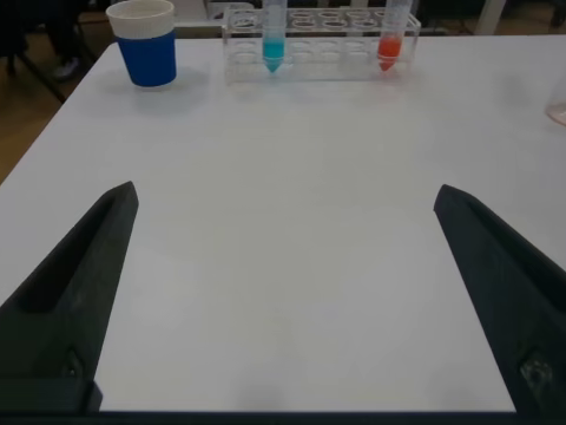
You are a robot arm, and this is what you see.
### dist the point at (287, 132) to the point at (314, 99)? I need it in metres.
0.087 m

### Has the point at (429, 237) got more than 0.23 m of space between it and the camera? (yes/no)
yes

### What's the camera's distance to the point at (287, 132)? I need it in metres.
0.437 m

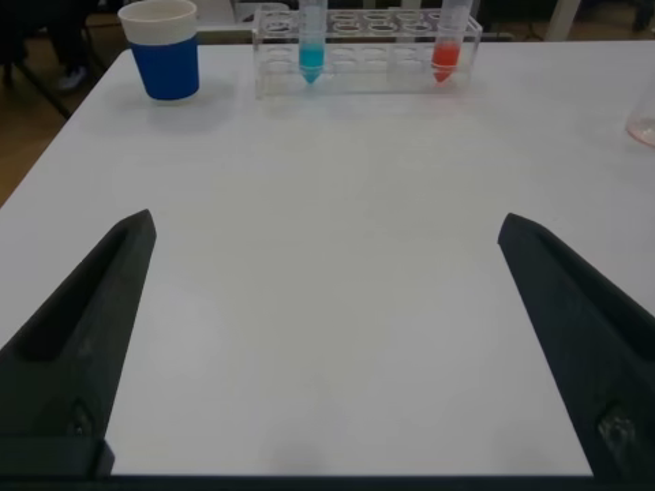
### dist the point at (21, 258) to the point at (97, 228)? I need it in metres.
0.055 m

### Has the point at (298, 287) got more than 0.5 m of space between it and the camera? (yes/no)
no

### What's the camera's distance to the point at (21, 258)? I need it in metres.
0.296 m

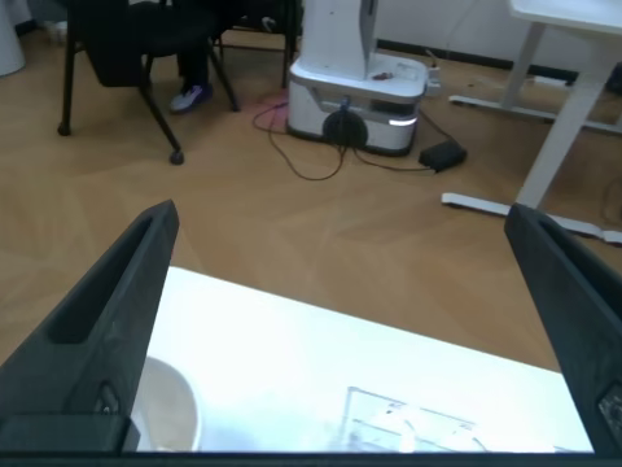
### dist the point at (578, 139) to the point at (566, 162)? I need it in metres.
0.275 m

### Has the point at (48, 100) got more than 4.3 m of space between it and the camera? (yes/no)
no

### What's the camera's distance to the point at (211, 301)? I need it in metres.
0.344 m

